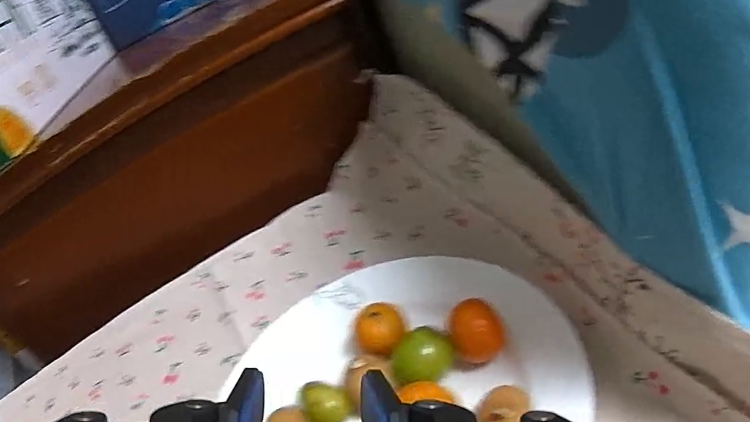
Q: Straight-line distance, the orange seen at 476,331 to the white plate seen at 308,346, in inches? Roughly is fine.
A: about 4 in
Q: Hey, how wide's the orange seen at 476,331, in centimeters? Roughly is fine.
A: about 3 cm
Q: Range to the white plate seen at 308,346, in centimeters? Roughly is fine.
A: about 31 cm
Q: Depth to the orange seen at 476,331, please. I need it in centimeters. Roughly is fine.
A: about 24 cm
